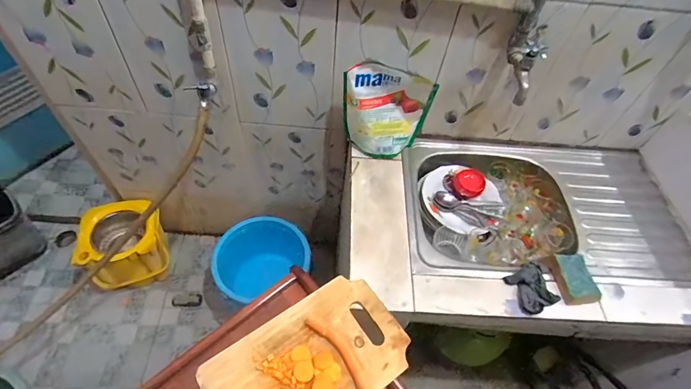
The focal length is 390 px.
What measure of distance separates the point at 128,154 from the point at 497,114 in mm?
1070

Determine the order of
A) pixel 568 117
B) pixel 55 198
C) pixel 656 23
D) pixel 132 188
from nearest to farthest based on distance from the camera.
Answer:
pixel 656 23 → pixel 568 117 → pixel 132 188 → pixel 55 198

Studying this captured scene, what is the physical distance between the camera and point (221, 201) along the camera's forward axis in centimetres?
139.0

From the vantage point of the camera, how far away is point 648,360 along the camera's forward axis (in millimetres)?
998

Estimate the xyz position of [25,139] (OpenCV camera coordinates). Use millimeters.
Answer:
(-1319, -227, 1588)

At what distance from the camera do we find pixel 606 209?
1.00 metres

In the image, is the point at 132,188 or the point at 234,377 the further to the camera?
the point at 132,188

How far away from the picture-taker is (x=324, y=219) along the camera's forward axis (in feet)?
4.60

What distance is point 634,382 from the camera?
100.3 cm

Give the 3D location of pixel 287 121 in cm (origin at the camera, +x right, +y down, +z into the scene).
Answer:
(-15.5, -19.4, 102.5)

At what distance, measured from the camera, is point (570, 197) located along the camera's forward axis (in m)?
1.00

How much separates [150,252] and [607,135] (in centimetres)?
145.2

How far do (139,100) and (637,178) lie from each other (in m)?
1.36

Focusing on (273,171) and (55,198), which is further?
(55,198)

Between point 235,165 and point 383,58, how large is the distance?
0.59 meters

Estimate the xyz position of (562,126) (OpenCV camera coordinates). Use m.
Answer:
(0.585, -0.184, 1.039)

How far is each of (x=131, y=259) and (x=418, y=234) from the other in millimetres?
981

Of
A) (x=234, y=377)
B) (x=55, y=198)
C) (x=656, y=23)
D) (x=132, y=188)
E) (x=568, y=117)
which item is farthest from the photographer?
(x=55, y=198)

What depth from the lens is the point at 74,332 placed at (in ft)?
4.42

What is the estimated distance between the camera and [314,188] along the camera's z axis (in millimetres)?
1280

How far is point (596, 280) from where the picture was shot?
857 millimetres

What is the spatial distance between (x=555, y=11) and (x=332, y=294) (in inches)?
27.48

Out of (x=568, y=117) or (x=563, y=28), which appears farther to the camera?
(x=568, y=117)
